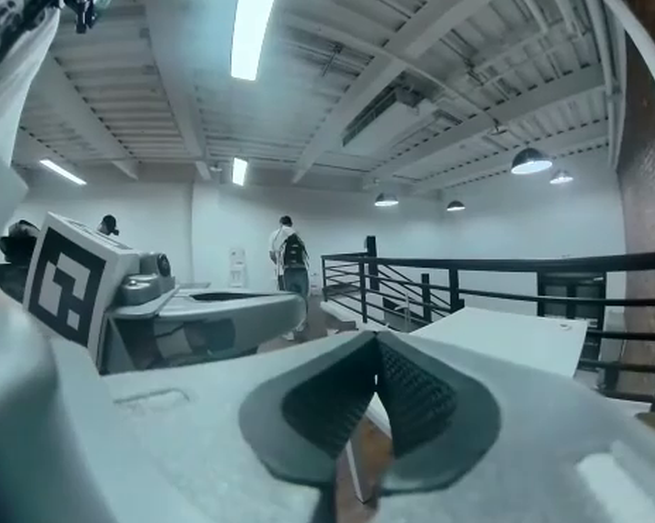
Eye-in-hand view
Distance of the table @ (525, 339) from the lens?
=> ~22.1 in
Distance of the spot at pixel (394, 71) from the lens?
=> ~53.9 in
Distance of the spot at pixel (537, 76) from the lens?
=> ~44.7 in
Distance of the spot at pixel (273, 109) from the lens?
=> ~97.0 in
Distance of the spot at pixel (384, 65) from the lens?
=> ~53.8 in
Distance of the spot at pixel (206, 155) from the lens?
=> ~130.8 in
